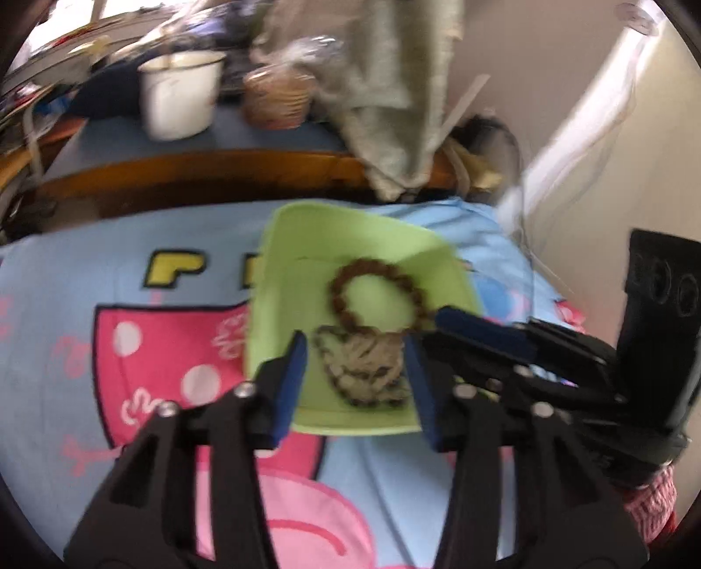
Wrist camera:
range to the white enamel mug at x=180, y=101 = 0.179 m
nearer of the low wooden bench at x=197, y=171 and the spot at pixel x=372, y=122 = The low wooden bench at x=197, y=171
real distance the low wooden bench at x=197, y=171 to the white enamel mug at x=180, y=101 = 0.081 m
the grey cloth at x=394, y=88 range from camera = 0.243 m
closer to viewer the spot at pixel x=321, y=152 vs the spot at pixel x=299, y=367 = The spot at pixel x=299, y=367
the spot at pixel x=165, y=377 distance to camera = 0.140 m
which farther the spot at pixel x=526, y=144 vs the spot at pixel x=384, y=226 = The spot at pixel x=526, y=144
the grey cloth at x=394, y=88 to the spot at pixel x=384, y=226 straight line = 0.164 m
